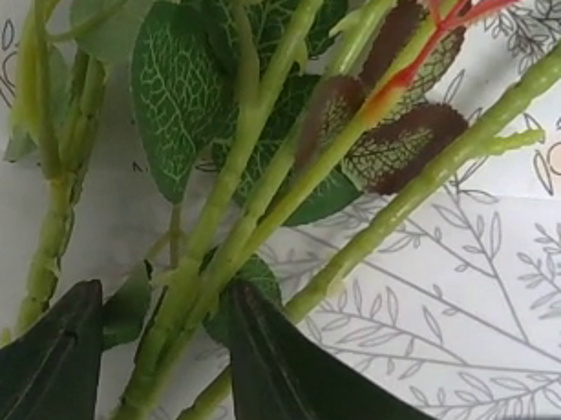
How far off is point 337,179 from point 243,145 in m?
0.023

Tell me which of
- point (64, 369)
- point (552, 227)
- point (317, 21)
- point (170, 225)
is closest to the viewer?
point (64, 369)

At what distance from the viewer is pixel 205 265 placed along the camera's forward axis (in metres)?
0.144

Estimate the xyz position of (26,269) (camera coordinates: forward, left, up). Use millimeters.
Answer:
(149, 55, -13)

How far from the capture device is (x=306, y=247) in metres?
0.159

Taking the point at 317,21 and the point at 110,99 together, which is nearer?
the point at 317,21

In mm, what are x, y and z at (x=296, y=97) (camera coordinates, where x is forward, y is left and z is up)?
(130, -3, 20)

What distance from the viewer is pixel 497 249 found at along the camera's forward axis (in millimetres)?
167

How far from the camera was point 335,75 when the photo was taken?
12.7cm

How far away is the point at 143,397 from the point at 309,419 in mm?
78

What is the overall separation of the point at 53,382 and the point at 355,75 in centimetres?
7.4

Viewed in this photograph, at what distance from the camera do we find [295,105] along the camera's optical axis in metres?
0.131

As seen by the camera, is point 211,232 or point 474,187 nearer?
point 211,232

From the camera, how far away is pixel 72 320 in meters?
0.112

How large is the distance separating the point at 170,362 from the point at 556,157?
0.094m

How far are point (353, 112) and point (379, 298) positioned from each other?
51 mm

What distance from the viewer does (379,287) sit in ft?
0.538

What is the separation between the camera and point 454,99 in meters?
0.159

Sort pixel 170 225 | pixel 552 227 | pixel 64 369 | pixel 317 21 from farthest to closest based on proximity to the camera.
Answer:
pixel 552 227 > pixel 170 225 > pixel 317 21 > pixel 64 369

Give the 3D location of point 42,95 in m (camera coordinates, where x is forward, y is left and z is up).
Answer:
(0.125, 0.043, 0.021)

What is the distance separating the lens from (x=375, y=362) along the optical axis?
0.550 ft

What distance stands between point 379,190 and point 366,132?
14 mm

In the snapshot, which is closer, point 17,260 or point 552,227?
point 17,260
